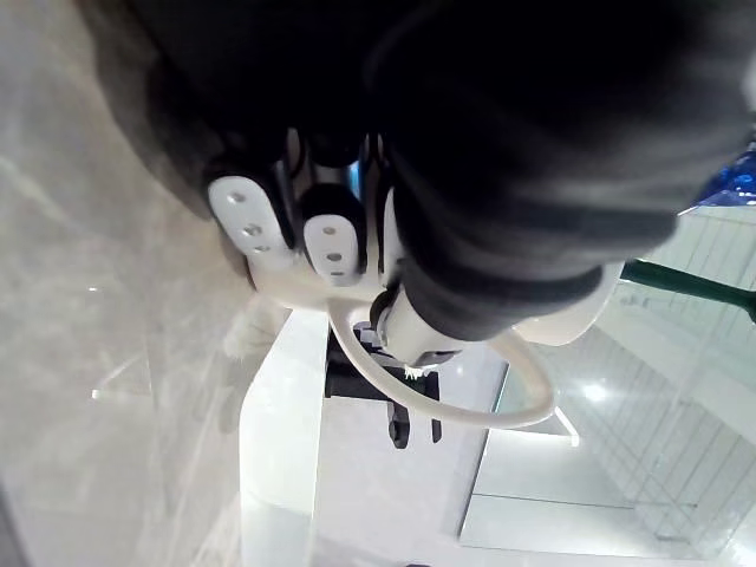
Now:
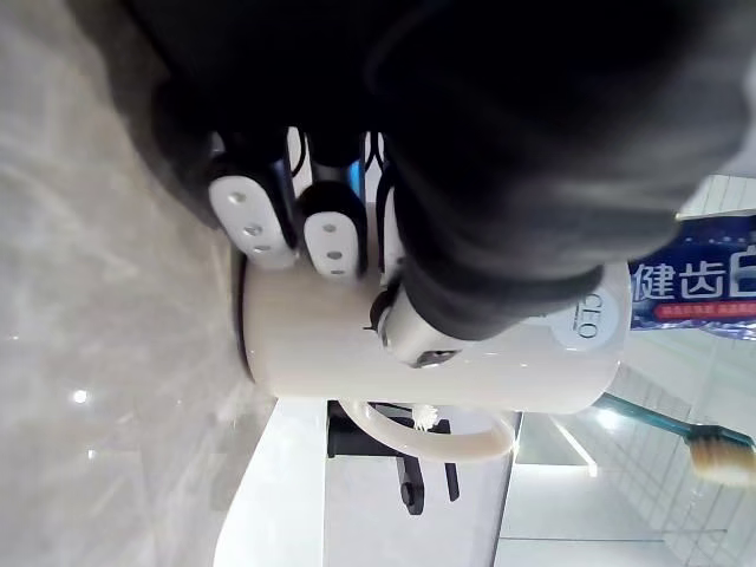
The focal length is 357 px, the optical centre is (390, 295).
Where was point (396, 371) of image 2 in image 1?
hidden
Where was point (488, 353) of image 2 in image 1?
hidden
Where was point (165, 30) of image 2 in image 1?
on the gripper
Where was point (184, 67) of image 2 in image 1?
on the gripper
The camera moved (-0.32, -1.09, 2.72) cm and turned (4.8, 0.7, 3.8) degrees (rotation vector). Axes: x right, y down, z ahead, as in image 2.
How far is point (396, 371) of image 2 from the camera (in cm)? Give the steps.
Same point in image 1: hidden, so can't triangulate
Estimated depth ≈ 15.3 cm
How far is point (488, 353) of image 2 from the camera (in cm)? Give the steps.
Same point in image 1: hidden, so can't triangulate
Estimated depth ≈ 14.9 cm
